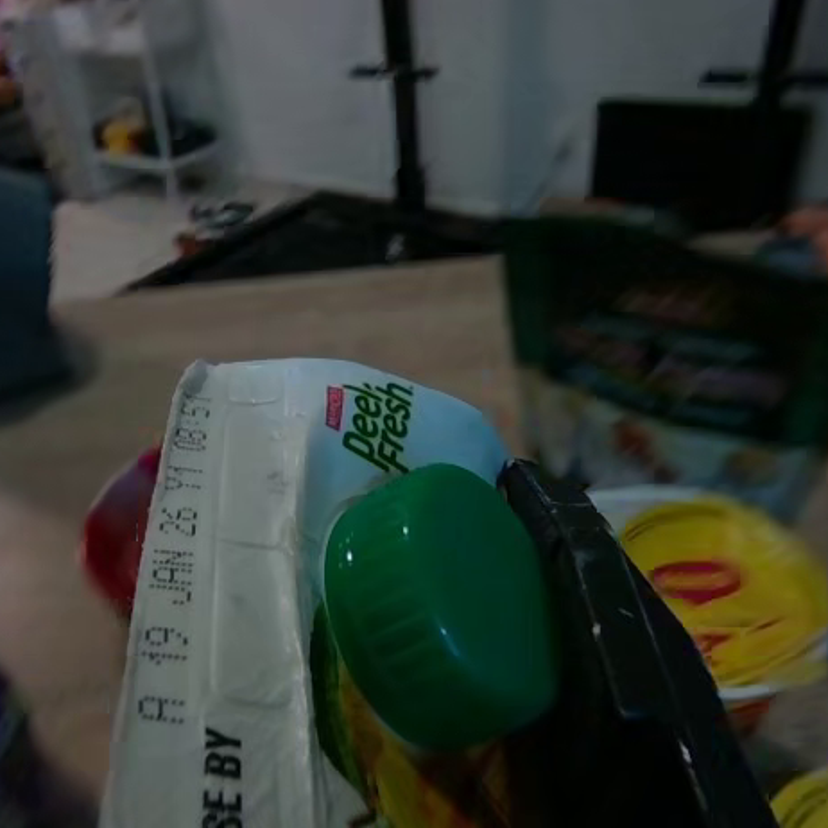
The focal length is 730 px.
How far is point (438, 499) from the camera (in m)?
0.069
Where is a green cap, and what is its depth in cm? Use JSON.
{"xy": [441, 621], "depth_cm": 6.3}
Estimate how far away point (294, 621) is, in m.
0.068
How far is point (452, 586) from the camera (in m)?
0.065
